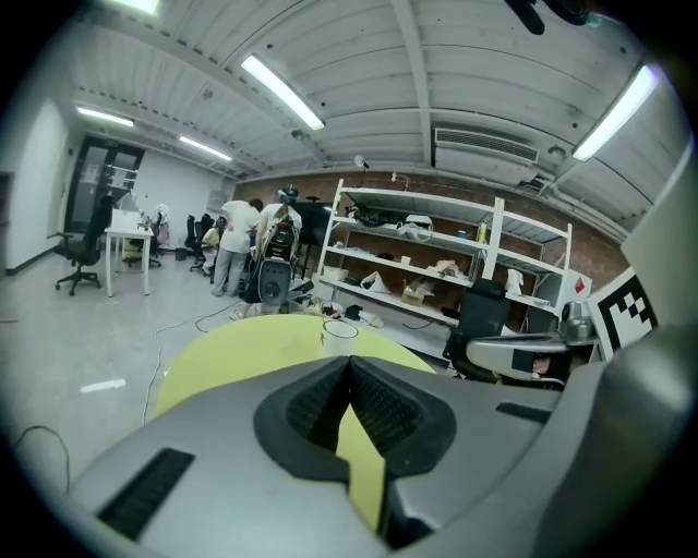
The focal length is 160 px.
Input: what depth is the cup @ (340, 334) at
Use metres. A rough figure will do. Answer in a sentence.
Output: The distance between the lens and the cup @ (340, 334) is 0.4 meters.
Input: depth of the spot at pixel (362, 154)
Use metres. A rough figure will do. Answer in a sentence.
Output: The depth of the spot at pixel (362, 154) is 3.0 meters.
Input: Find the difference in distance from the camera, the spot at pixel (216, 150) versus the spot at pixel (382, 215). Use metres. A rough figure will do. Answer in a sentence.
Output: The spot at pixel (216, 150) sits deeper in the scene than the spot at pixel (382, 215), by 0.7 meters.
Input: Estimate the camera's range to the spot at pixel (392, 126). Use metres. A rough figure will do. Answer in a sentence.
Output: The spot at pixel (392, 126) lies at roughly 2.0 meters from the camera.
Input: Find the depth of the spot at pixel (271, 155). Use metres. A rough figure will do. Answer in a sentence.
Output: The scene depth at the spot at pixel (271, 155) is 3.7 meters.
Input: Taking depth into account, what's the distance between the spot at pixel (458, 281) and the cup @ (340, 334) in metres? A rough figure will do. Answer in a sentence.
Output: Measured in 3D, the distance from the spot at pixel (458, 281) to the cup @ (340, 334) is 1.9 meters.
